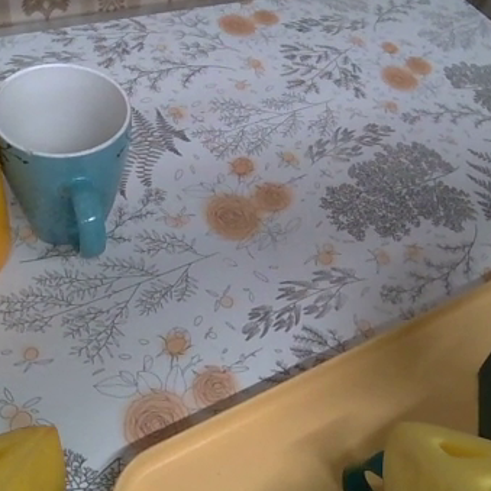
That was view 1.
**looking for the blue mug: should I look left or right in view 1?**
left

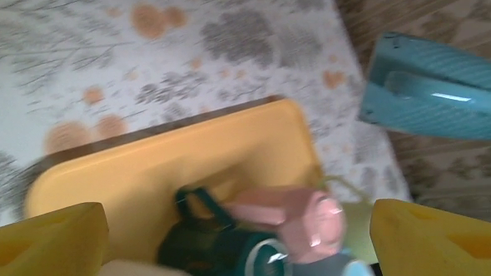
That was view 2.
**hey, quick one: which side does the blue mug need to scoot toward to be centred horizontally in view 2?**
left

